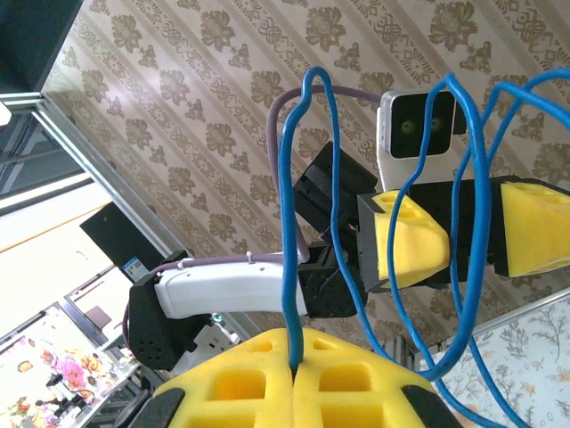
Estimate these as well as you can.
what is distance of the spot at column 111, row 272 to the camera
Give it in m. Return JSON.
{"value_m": 3.570}
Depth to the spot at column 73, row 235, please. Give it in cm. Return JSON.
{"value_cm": 360.0}
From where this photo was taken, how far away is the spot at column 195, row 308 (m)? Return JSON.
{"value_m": 0.417}
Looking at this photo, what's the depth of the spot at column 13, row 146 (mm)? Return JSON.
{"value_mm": 3328}
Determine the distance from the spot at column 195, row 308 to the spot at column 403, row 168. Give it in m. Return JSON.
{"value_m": 0.298}
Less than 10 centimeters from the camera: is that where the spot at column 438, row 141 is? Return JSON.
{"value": false}
